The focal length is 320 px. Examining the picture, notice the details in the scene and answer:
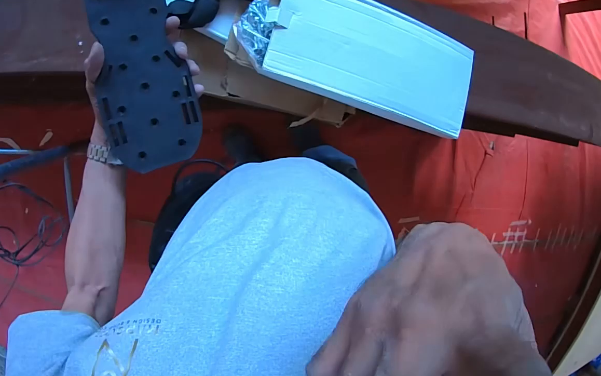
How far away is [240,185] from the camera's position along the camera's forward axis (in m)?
0.377

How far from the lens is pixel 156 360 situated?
0.195 meters

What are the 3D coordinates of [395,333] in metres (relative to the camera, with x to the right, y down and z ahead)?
(0.038, 0.056, 0.110)

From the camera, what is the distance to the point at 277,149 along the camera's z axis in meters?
1.315

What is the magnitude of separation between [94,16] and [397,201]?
57.61 inches

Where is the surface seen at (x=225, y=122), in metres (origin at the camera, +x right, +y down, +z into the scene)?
(-0.333, -0.291, 1.370)

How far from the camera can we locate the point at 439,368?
91 millimetres

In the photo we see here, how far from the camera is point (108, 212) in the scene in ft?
1.225

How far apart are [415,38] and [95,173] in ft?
1.630

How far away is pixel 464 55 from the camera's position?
432 mm

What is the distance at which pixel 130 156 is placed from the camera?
0.355 meters

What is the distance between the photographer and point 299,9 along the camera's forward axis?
1.231 feet

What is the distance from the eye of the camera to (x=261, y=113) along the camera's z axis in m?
1.226

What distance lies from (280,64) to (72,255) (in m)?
0.389

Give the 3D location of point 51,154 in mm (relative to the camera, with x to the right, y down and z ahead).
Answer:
(-723, -78, 719)
